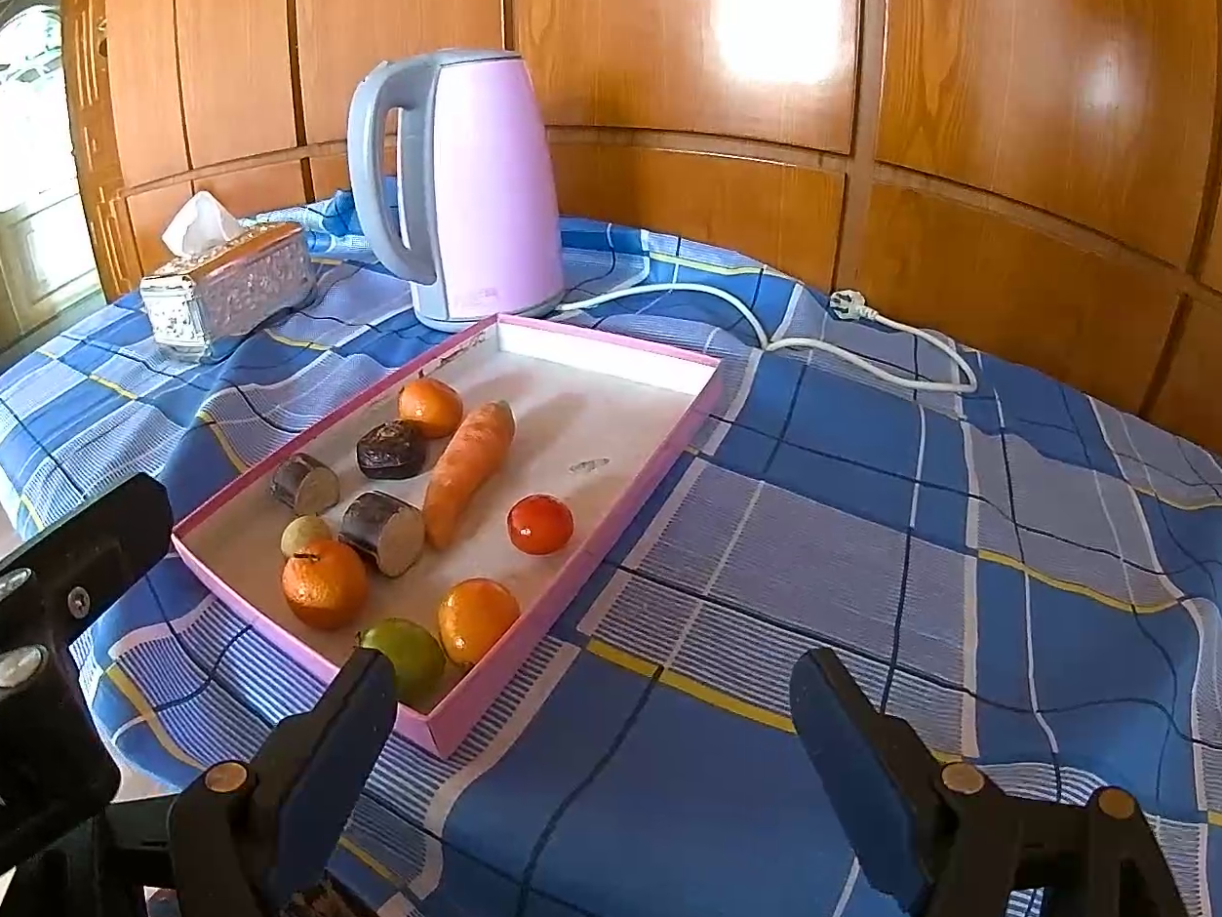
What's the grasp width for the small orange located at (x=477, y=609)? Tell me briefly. Around 33 mm, I'd say.
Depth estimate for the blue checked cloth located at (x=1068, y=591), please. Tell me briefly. About 265 mm from the camera.
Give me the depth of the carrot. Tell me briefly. Roughly 317 mm.
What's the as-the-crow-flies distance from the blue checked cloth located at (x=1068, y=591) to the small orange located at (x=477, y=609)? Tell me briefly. ~325 mm
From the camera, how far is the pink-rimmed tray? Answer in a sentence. I'd say 384 mm.
